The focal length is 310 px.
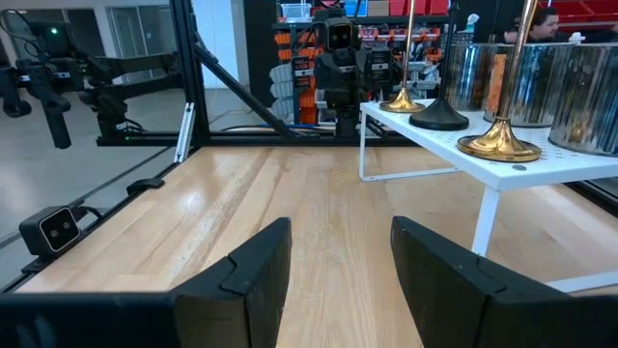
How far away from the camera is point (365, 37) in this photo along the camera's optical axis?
87.42 inches

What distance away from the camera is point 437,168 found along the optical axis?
608 mm

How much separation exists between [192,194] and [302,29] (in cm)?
240.7

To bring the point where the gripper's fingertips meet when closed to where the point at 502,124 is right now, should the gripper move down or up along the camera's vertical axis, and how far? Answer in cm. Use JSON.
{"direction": "up", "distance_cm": 6.3}

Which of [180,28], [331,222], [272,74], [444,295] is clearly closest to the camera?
[444,295]

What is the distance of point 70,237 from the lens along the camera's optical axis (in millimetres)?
397

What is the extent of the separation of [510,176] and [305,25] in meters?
2.639

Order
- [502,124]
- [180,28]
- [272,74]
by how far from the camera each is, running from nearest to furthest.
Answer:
1. [502,124]
2. [180,28]
3. [272,74]

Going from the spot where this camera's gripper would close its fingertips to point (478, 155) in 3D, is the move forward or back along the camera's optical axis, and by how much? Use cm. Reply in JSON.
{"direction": "forward", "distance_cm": 15.6}

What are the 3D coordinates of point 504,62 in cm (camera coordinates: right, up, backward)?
(22.2, 12.9, -35.2)

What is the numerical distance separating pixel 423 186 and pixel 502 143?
0.281m

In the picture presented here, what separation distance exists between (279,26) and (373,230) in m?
2.590

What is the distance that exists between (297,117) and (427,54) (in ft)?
4.025

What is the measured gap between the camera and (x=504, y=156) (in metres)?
0.254

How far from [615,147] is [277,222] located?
0.309 meters

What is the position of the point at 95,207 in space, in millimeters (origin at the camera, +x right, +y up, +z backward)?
(-339, -50, -488)

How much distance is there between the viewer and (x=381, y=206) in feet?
1.562

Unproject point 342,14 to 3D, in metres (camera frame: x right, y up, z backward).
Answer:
(0.063, 0.310, -0.596)

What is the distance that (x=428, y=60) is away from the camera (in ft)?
7.146

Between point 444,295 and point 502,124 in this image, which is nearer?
point 444,295

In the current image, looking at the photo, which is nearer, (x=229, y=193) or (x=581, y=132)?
(x=581, y=132)

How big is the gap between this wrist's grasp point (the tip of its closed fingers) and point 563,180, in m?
0.230

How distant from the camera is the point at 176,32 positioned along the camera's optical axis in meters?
0.678

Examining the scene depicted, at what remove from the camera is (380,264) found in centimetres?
35.1

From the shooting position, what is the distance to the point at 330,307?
29.6cm

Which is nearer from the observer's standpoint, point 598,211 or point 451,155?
point 451,155

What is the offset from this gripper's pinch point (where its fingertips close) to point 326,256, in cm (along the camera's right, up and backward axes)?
(1.0, -7.7, -25.7)
